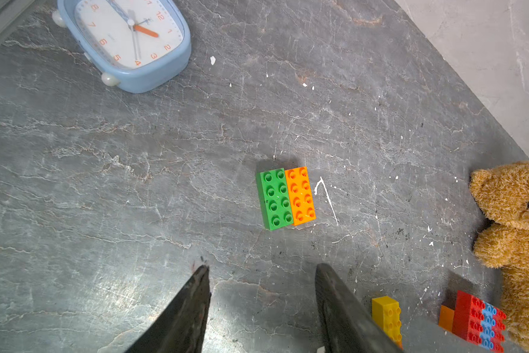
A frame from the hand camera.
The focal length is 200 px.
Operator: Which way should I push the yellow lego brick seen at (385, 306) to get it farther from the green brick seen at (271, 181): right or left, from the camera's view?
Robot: right
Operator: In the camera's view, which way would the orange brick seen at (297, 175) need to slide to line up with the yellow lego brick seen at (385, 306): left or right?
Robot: right
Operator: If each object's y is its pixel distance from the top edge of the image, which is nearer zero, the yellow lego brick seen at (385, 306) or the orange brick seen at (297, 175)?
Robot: the orange brick
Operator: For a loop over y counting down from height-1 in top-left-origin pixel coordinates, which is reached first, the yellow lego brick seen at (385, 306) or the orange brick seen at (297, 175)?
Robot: the yellow lego brick
